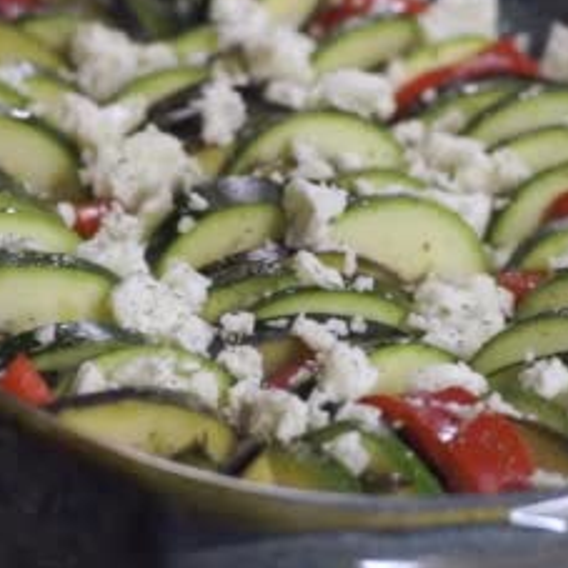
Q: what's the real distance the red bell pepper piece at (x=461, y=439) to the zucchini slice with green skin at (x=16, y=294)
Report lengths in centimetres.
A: 11.8 centimetres
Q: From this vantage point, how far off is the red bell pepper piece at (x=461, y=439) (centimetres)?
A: 65.4 centimetres
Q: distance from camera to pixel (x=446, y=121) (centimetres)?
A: 82.3 centimetres
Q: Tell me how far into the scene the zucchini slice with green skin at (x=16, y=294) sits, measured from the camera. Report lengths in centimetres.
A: 70.4 centimetres
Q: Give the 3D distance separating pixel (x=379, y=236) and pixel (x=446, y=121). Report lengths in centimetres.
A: 8.3 centimetres
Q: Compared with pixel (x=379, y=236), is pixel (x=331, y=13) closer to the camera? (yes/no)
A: no
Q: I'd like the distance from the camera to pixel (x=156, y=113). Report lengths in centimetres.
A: 80.9 centimetres
